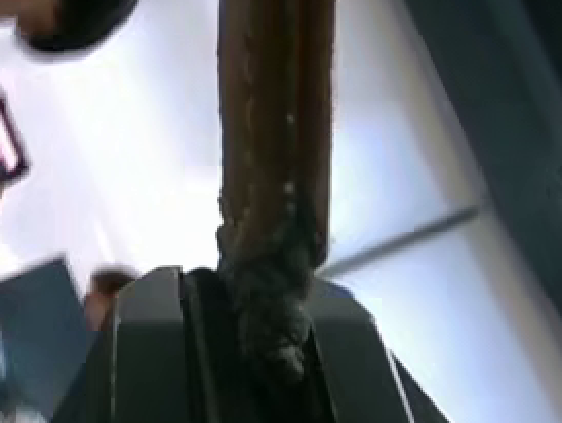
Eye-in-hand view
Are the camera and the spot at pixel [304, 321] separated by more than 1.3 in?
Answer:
Yes.
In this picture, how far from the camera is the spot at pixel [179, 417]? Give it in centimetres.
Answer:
Roughly 6.3 cm.
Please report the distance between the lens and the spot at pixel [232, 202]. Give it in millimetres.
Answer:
Roughly 72 mm.
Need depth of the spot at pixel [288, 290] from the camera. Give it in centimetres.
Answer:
Roughly 7.1 cm.
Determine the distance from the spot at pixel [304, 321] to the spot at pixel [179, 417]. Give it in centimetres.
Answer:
Roughly 1.5 cm.
